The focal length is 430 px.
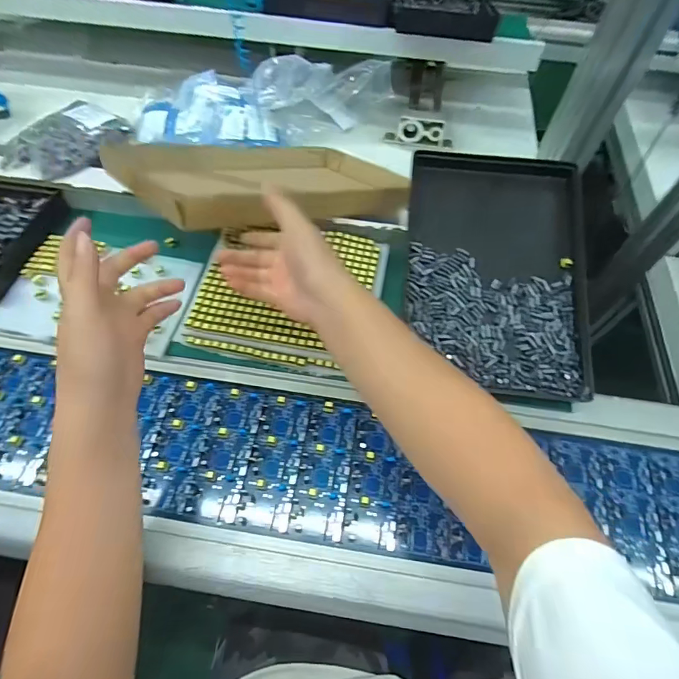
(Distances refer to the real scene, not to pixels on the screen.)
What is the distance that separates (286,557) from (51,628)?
0.170m

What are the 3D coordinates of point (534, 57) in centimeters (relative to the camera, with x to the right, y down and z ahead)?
(33.7, -48.6, 74.6)

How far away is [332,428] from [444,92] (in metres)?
0.790

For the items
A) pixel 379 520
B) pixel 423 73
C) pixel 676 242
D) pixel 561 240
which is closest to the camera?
pixel 379 520

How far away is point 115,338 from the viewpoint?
12.44 inches

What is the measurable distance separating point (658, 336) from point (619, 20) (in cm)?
45.7

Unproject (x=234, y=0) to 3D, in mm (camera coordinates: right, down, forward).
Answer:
(-208, -672, 856)

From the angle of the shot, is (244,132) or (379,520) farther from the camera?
(244,132)

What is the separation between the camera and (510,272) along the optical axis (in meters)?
0.573

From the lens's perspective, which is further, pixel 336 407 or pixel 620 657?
pixel 336 407

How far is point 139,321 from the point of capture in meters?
0.362

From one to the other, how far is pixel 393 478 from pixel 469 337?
16.6cm

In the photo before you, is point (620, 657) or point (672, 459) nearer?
point (620, 657)

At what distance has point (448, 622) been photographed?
13.63 inches

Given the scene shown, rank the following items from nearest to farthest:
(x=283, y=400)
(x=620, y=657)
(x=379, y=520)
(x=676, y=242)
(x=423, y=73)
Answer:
(x=620, y=657)
(x=379, y=520)
(x=283, y=400)
(x=676, y=242)
(x=423, y=73)

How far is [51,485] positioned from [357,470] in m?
0.250

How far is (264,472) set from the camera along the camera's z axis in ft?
1.380

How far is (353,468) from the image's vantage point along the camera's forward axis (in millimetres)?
422

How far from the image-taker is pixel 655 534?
0.400 m

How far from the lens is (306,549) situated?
38.5cm

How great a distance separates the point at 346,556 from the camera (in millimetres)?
382

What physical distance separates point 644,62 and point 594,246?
2.300 feet

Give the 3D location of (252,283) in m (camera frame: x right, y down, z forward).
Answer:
(-0.080, -0.052, 0.399)
